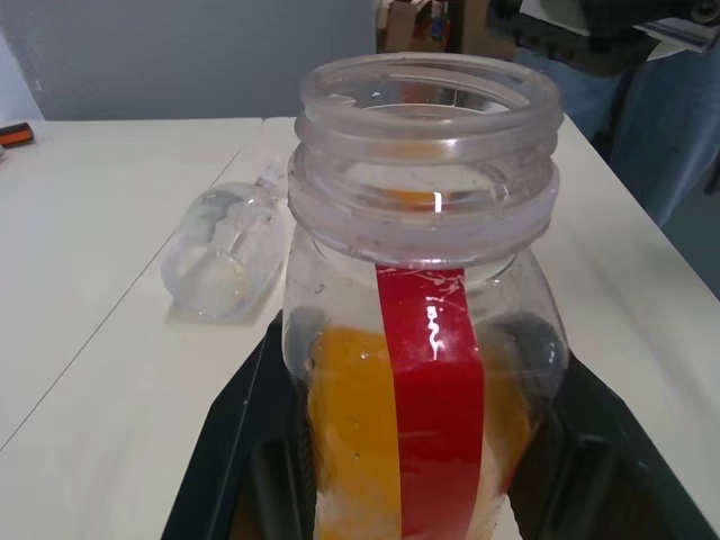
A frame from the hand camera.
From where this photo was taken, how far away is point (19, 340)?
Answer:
Estimated at 273 mm.
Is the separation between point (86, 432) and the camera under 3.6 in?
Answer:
Nope.
